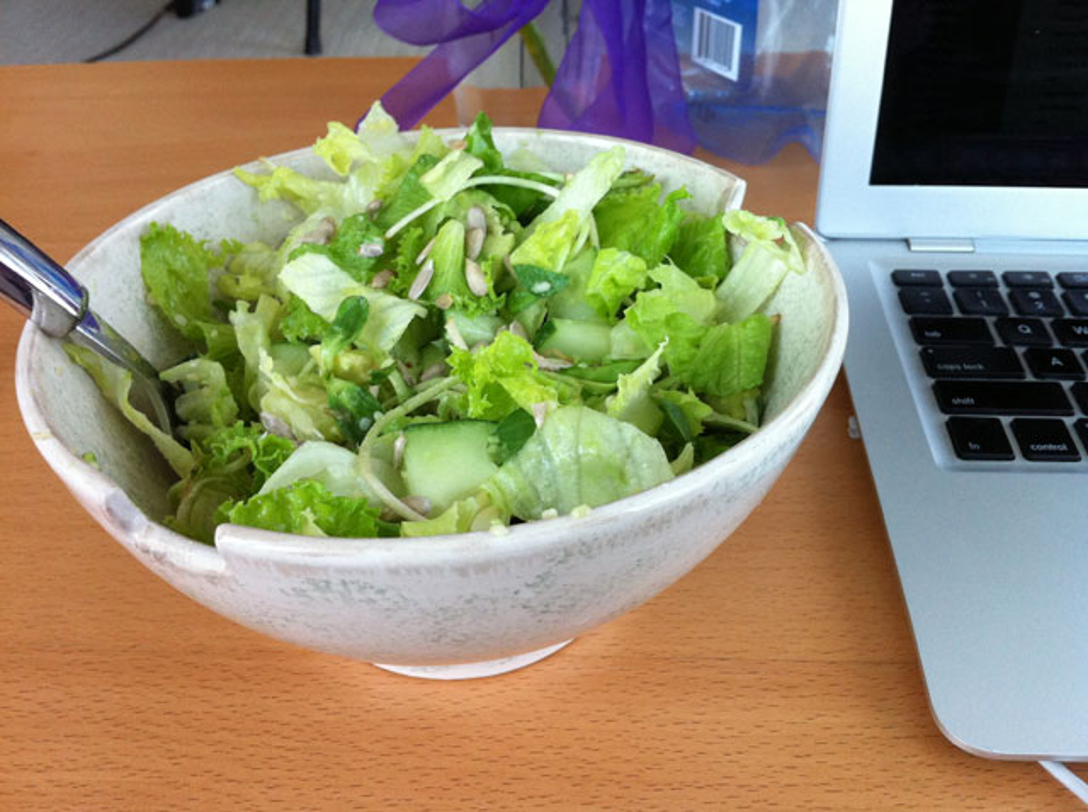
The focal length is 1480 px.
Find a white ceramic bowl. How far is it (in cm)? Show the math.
Location: (459, 571)
Edges: (45, 456), (779, 469)
Size in the image = sqrt((779 - 45)**2 + (469 - 456)**2) = 734 px
Actual size ~ 17.6 cm
Depth = focal length * actual size / size in the image = 1480 * 17.6 / 734 = 35.5 cm
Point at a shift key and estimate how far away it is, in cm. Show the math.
Location: (1002, 398)
Edges: (934, 393), (1068, 400)
Size in the image = sqrt((1068 - 934)**2 + (400 - 393)**2) = 134 px
Actual size ~ 4.4 cm
Depth = focal length * actual size / size in the image = 1480 * 4.4 / 134 = 48.6 cm
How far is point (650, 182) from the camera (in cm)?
48.5
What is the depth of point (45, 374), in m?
0.40
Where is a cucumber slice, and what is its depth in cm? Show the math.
Location: (447, 461)
Edges: (405, 488), (493, 428)
Size in the image = sqrt((493 - 405)**2 + (488 - 428)**2) = 107 px
Actual size ~ 2.8 cm
Depth = focal length * actual size / size in the image = 1480 * 2.8 / 107 = 38.7 cm
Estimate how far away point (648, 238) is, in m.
0.46
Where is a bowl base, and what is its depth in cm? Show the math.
Location: (475, 666)
Edges: (374, 665), (570, 641)
Size in the image = sqrt((570 - 374)**2 + (665 - 641)**2) = 197 px
Actual size ~ 5.6 cm
Depth = focal length * actual size / size in the image = 1480 * 5.6 / 197 = 42.1 cm
